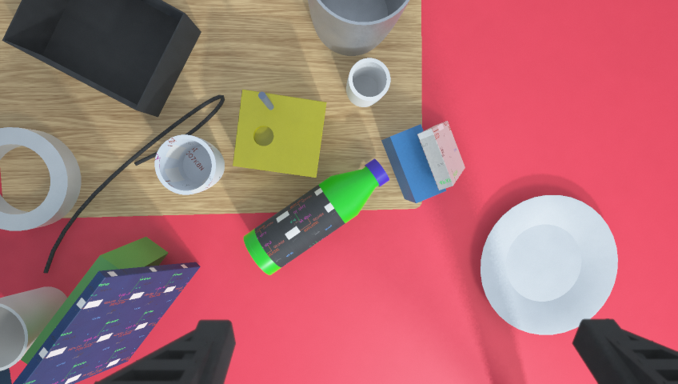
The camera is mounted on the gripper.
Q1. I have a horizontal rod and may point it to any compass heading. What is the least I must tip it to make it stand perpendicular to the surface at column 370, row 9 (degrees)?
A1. ~90 deg

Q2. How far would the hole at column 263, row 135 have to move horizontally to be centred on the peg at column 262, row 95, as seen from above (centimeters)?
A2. ~3.1cm

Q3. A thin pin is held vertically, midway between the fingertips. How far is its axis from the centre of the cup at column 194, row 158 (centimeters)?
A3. ~16.1cm

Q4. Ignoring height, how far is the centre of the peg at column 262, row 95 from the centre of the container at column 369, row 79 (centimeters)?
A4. ~10.6cm

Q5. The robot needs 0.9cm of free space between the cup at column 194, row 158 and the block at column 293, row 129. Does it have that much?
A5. yes

